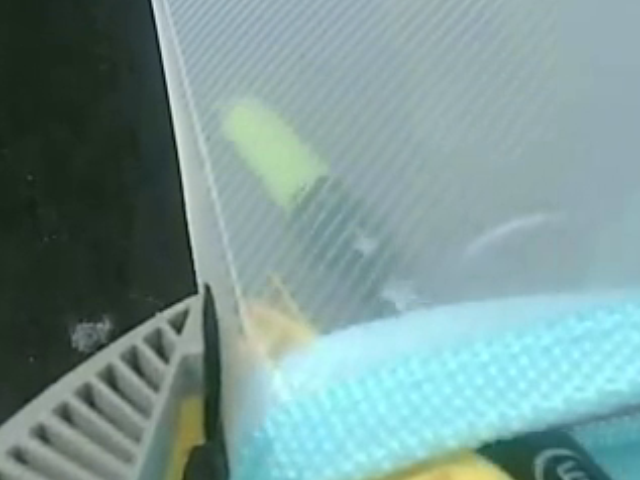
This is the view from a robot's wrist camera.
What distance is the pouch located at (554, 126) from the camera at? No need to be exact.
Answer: 20 cm.
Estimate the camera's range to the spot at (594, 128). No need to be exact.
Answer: 20 cm.
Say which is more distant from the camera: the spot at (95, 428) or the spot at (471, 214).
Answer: The spot at (471, 214).
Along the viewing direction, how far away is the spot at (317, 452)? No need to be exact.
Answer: 10 cm.
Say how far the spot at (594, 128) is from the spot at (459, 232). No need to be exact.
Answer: 4 cm.
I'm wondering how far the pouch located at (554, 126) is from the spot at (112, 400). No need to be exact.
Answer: 13 cm.
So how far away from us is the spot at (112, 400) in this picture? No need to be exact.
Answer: 11 cm.
